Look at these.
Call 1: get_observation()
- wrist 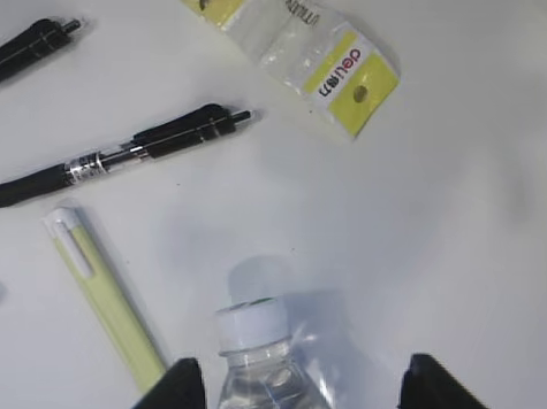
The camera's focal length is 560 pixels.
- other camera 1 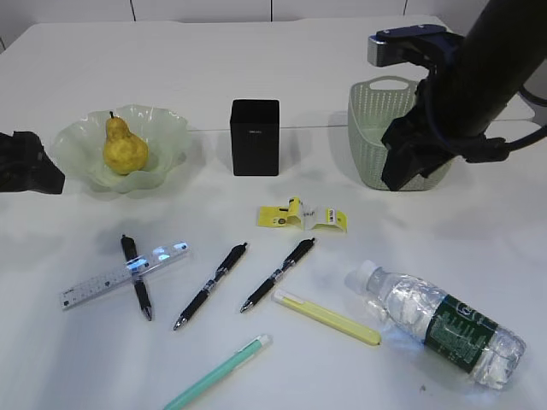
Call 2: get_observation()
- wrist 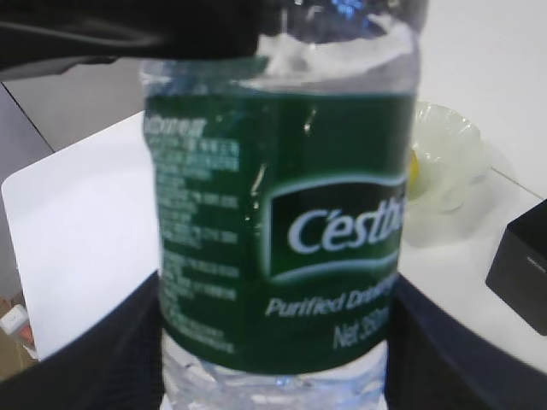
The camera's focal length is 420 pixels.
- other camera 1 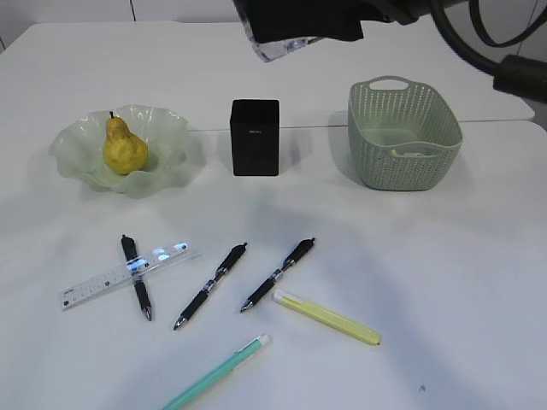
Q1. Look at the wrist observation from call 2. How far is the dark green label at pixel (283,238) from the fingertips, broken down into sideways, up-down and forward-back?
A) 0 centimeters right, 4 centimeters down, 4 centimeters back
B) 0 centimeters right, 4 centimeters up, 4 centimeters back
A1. B

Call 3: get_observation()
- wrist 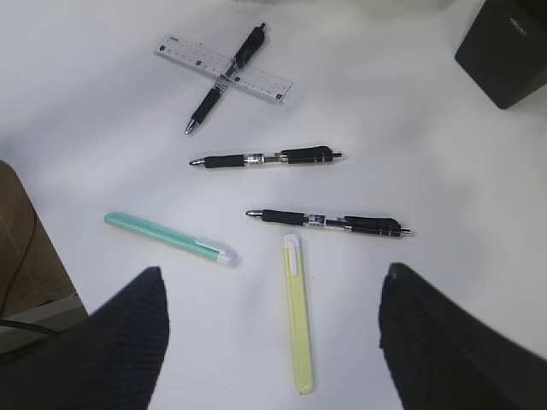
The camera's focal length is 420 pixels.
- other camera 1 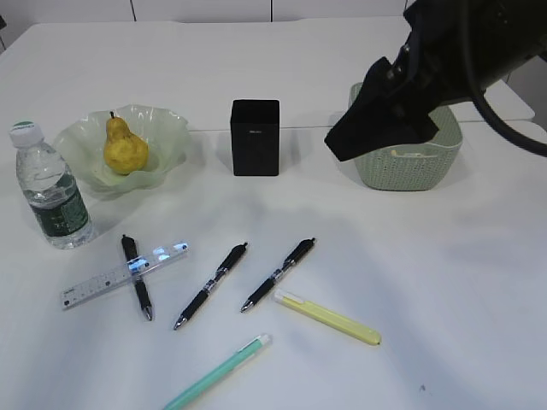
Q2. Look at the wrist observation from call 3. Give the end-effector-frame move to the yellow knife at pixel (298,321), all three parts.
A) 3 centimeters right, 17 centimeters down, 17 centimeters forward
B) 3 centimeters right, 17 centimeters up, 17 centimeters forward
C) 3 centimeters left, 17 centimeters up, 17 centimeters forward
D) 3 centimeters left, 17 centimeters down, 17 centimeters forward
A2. A

